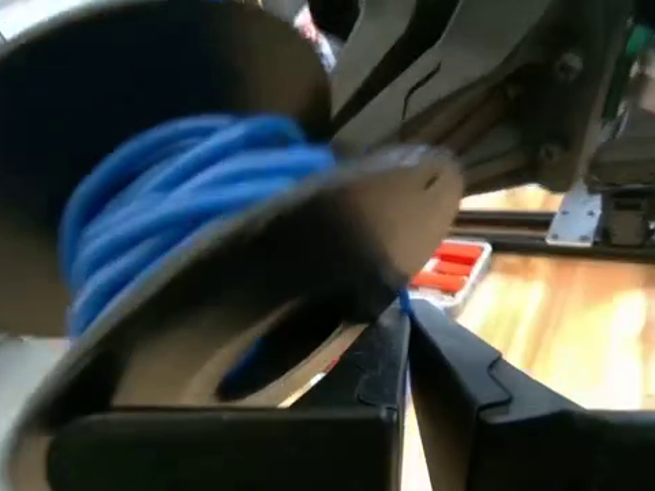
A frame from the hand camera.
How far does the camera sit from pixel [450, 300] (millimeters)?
approx. 458 mm
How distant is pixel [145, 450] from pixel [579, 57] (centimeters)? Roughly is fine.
approx. 9 cm
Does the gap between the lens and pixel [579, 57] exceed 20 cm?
no
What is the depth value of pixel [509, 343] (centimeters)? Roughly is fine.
approx. 41 cm
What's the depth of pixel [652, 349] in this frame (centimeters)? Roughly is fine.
approx. 35 cm
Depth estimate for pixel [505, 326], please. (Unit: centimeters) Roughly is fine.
approx. 43 cm
